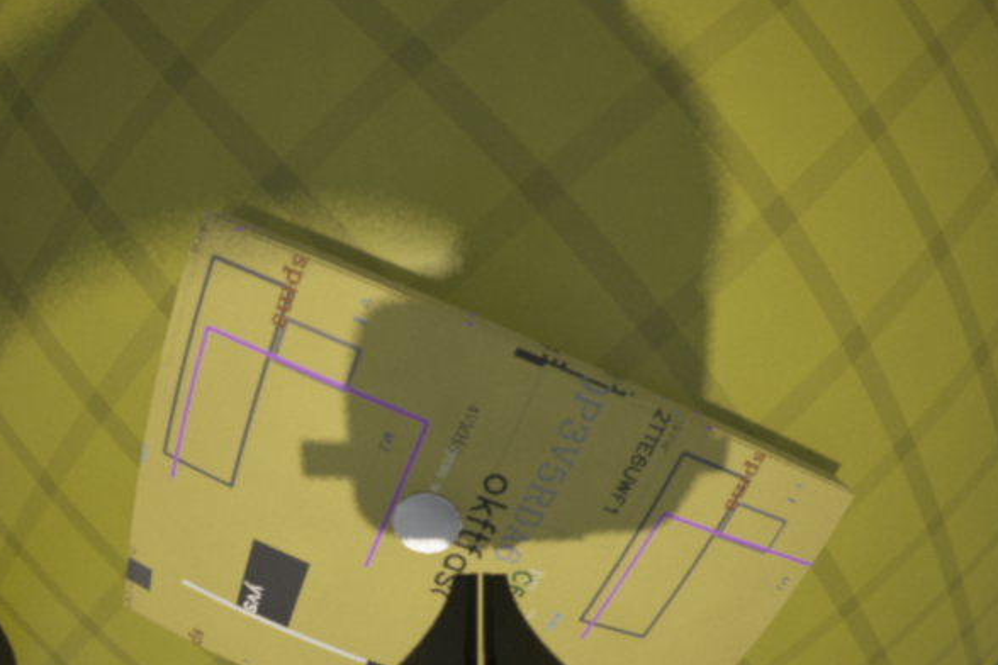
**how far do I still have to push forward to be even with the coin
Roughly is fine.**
Approximately 21 millimetres

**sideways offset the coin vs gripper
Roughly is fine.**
15 millimetres left

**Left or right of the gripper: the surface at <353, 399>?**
Left

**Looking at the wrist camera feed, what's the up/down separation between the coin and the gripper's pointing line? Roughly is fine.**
10 millimetres up

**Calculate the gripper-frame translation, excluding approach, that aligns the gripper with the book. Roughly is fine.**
1 millimetre left, 40 millimetres up

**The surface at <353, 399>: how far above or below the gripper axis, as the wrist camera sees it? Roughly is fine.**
45 millimetres up

